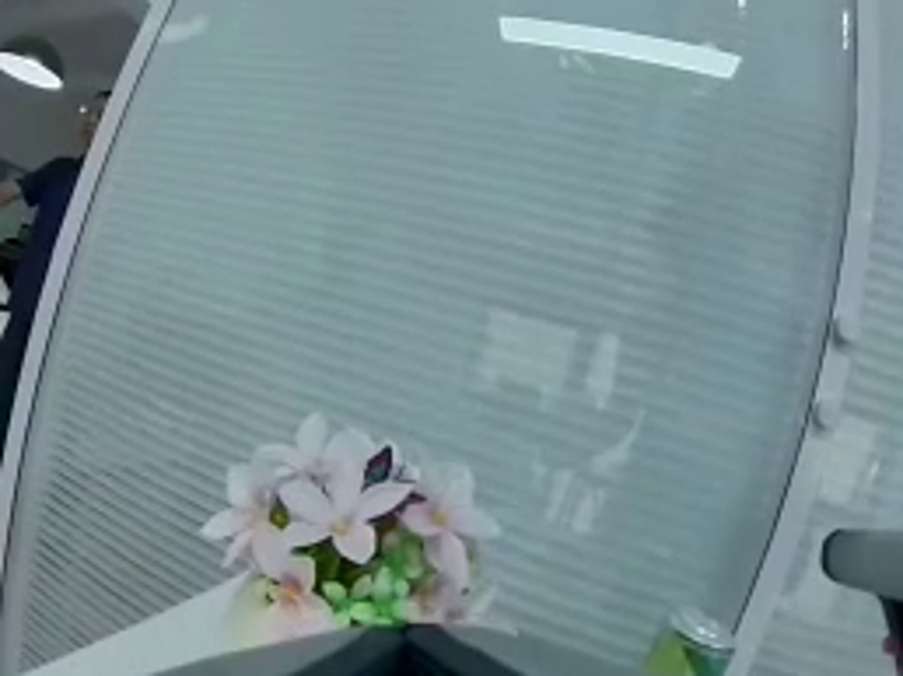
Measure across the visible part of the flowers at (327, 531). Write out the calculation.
Real span: about 16.6 cm
Opposite edges: (225, 494), (488, 591)
Span in pixels = sqrt((488 - 225)^2 + (591 - 494)^2) = 280 px
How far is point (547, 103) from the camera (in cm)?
62.0
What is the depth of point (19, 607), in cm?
81.7
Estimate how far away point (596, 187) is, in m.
0.595
